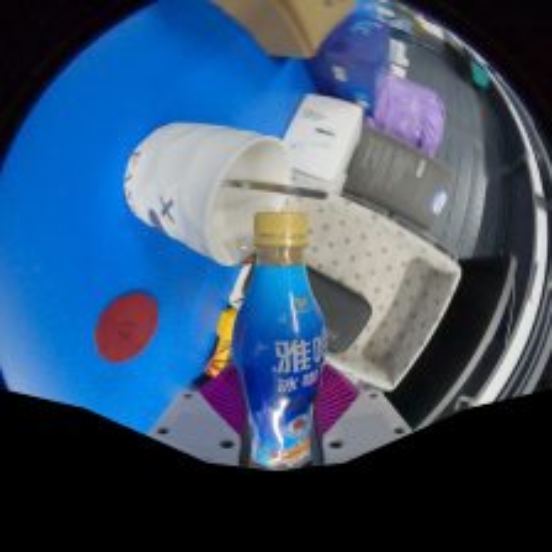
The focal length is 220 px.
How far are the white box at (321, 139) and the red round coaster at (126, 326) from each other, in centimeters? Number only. 34.0
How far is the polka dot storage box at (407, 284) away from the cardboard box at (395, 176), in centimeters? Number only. 20.5
